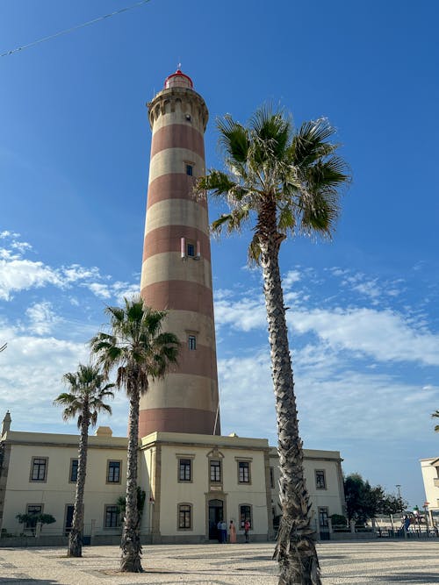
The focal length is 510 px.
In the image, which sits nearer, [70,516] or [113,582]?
[113,582]

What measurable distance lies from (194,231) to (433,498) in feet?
148

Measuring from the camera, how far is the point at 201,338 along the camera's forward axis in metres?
37.4

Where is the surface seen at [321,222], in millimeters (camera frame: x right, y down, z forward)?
(2776, -1906, 13914)

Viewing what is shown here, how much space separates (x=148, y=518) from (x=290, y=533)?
2485cm

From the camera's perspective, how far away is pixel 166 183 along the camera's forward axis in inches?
1626

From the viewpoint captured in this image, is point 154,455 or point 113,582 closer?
point 113,582

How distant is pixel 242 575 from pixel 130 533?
461 cm

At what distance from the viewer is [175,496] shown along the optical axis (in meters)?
32.3

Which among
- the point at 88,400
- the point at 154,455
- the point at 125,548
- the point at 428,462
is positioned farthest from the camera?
the point at 428,462

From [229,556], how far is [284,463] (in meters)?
14.2

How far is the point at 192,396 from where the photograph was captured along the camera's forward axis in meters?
35.4

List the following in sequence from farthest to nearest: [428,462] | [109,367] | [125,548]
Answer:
[428,462]
[109,367]
[125,548]

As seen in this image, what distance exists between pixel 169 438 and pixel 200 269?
1301 centimetres

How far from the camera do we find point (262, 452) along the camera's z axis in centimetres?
3631

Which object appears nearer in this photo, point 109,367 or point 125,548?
point 125,548

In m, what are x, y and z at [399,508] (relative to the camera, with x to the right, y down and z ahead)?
(16.88, 20.21, 47.97)

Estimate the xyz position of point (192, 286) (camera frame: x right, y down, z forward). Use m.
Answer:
(-2.01, -0.46, 38.41)

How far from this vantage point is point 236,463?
3494 cm

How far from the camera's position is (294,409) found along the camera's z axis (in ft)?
35.7

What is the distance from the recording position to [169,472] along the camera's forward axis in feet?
108

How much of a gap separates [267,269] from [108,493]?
27218mm

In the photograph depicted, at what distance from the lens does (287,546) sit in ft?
31.8
